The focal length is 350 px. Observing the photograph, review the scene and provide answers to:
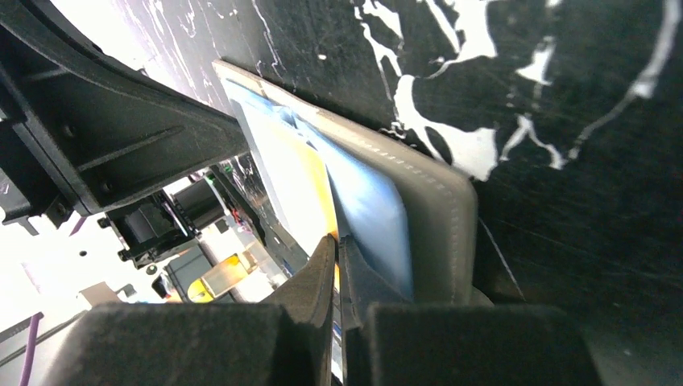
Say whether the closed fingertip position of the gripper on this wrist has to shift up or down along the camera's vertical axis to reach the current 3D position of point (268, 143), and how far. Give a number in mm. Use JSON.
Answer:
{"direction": "up", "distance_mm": 44}

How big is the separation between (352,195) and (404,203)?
0.023m

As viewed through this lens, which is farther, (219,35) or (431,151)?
(219,35)

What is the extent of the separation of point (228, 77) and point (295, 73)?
69mm

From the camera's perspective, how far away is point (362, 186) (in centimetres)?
10.4

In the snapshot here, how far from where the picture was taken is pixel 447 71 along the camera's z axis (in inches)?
2.55

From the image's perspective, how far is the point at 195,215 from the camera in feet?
1.499

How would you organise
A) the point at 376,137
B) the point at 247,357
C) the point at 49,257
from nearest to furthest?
the point at 247,357 < the point at 376,137 < the point at 49,257

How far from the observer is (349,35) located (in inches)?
3.23

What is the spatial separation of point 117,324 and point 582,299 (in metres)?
0.078

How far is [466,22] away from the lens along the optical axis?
0.184 ft

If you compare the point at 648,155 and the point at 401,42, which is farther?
the point at 401,42

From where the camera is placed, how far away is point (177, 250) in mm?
449

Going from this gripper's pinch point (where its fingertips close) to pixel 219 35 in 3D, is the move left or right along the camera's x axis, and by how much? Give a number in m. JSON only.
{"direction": "left", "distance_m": 0.054}

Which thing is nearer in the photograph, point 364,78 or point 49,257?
point 364,78

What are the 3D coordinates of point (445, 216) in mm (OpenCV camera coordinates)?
(24, 5, 82)

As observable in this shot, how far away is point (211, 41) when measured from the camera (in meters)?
0.172

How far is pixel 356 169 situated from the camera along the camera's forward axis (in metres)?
0.102

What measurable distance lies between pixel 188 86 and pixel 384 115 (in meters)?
0.252

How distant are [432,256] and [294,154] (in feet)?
0.238

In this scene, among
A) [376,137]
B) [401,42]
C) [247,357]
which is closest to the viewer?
[247,357]

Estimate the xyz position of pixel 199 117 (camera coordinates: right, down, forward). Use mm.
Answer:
(-71, -39, 172)

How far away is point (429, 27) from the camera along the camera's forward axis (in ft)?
0.205

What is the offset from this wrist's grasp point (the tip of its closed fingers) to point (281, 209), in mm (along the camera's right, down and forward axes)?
(-35, -11, 62)

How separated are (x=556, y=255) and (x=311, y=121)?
8.0 cm

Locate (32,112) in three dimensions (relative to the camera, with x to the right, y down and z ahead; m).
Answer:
(-0.121, -0.033, 0.135)

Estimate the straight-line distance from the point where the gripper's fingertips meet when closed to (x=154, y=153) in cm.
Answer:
10.3
